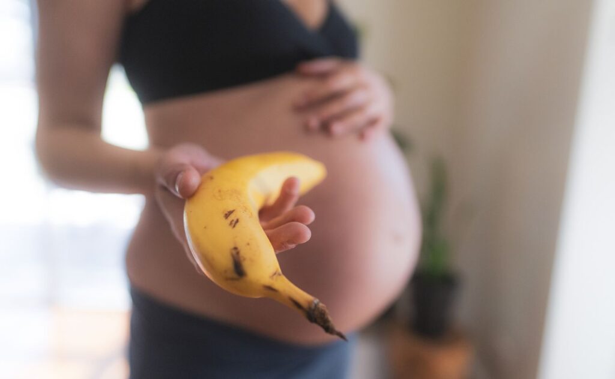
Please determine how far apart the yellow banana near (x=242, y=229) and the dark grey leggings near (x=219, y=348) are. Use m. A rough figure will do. 0.27
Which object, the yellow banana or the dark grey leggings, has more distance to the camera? dark grey leggings
